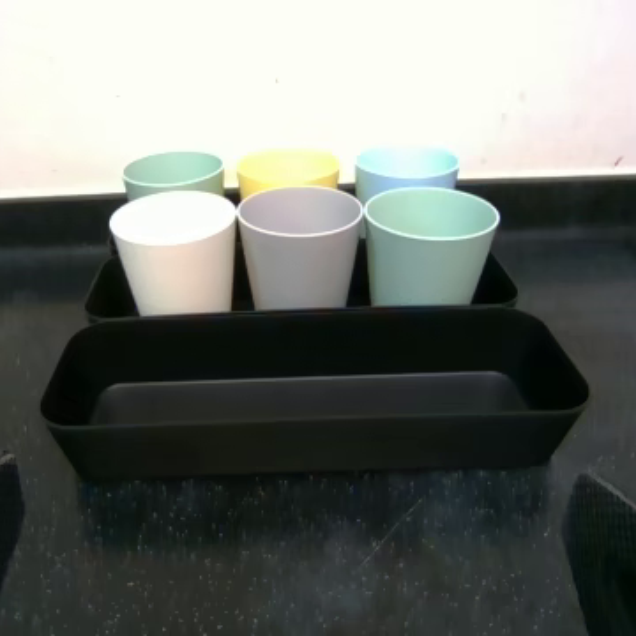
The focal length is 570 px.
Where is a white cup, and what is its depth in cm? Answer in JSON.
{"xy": [182, 214], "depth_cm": 39.5}
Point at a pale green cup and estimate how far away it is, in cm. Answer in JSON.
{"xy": [430, 223], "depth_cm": 40.2}
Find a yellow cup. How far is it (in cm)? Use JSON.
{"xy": [317, 165], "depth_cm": 49.5}
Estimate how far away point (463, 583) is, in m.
0.242
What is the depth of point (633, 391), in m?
0.337
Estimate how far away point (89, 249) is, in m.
0.548
